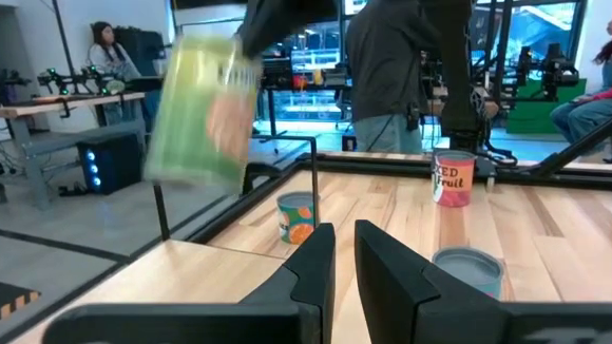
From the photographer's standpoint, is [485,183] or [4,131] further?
[4,131]

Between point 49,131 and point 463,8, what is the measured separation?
415.8 cm

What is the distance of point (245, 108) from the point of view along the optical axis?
0.235 metres

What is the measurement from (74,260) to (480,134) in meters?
2.454

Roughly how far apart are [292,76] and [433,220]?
169.33 inches

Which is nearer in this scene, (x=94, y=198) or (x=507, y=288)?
(x=507, y=288)

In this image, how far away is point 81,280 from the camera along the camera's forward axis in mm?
1966

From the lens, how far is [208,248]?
1.314ft

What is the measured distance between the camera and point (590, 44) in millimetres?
3612

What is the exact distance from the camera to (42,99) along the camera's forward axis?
3.145 metres

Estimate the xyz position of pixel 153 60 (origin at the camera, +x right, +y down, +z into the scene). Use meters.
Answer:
(-2.047, -1.495, 4.618)

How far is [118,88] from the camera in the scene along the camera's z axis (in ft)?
12.267

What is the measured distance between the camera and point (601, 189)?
2.030 feet

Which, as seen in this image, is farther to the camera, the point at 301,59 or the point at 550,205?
the point at 301,59

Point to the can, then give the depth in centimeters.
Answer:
[202, 110], 21.7 centimeters

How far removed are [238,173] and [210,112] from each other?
0.044 m

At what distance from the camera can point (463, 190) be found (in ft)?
1.866

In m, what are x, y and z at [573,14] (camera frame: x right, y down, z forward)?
(2.889, -1.703, 3.638)
